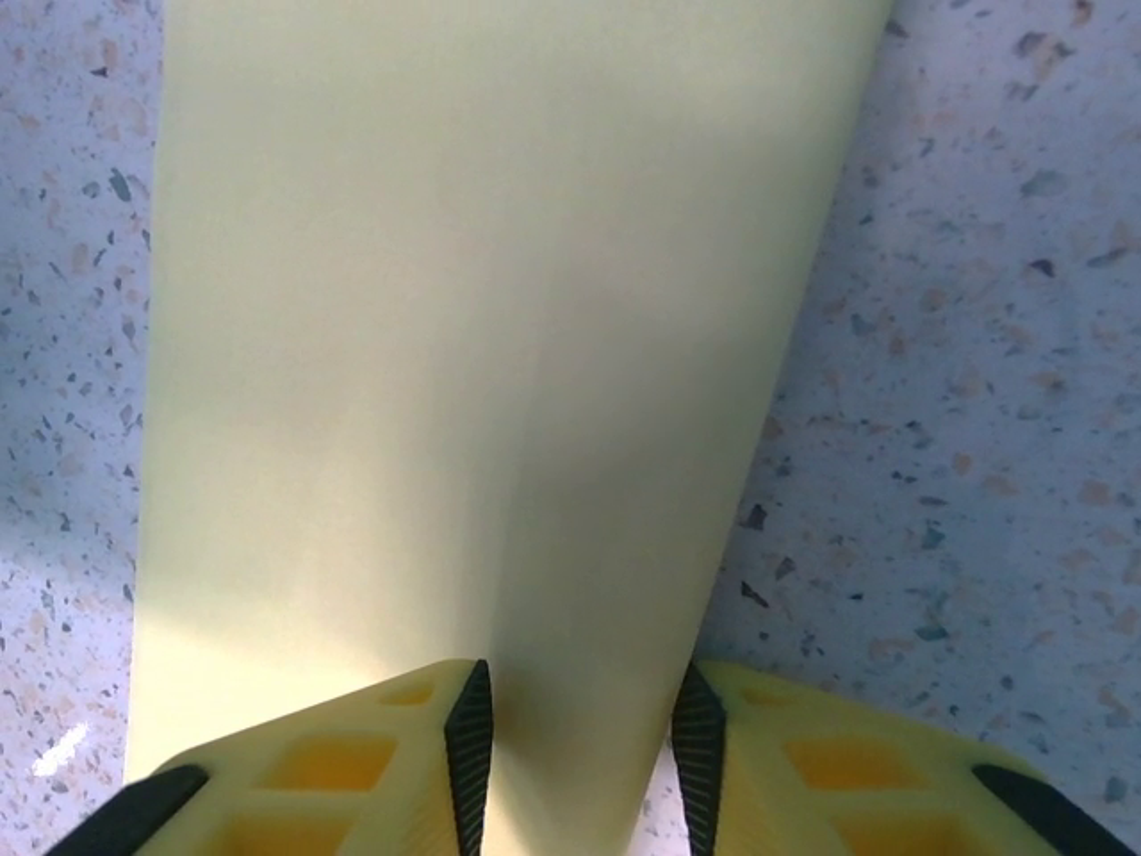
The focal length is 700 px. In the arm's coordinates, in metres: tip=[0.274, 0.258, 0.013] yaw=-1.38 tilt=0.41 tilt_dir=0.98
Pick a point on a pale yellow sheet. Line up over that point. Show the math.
Pale yellow sheet: pixel (485, 248)
Spot straight below the gripper: (592, 679)
Offset right in the picture ≈ -0.013 m
Offset up in the picture ≈ 0.059 m
Picture right, in the arm's axes = (cos(yaw), sin(yaw)) = (cos(-1.38), sin(-1.38)) = (0.190, -0.982)
Picture up, in the arm's axes = (-sin(yaw), cos(yaw)) = (0.982, 0.190)
Move = offset right × picture right + offset up × picture up = -0.013 × (0.190, -0.982) + 0.059 × (0.982, 0.190) = (0.055, 0.024) m
Target = tip + move = (0.274, 0.258) + (0.055, 0.024) = (0.329, 0.282) m
Distance to move = √(0.055² + 0.024²) = 0.060 m
Lined up already (within 0.02 m)? 0.060 ≥ 0.02, so no
